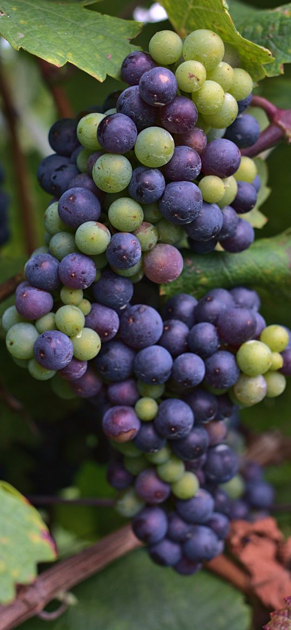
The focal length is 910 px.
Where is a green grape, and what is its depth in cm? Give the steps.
Pixel: (204, 48)
Edges: (186, 39), (222, 57)
Span in the image = √((222 - 186)² + (57 - 39)²) = 40 px
Actual span ≈ 1.3 cm
Distance = focal length × actual span / span in the image = 910 × 1.3 / 40 = 29.6 cm
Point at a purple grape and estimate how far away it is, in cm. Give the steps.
Pixel: (180, 202)
Edges: (171, 222), (191, 181)
Span in the image = √((191 - 171)² + (222 - 181)²) = 46 px
Actual span ≈ 1.5 cm
Distance = focal length × actual span / span in the image = 910 × 1.5 / 46 = 29.7 cm
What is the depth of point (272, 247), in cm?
35.0
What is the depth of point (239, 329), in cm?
31.3
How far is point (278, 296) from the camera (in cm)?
35.2
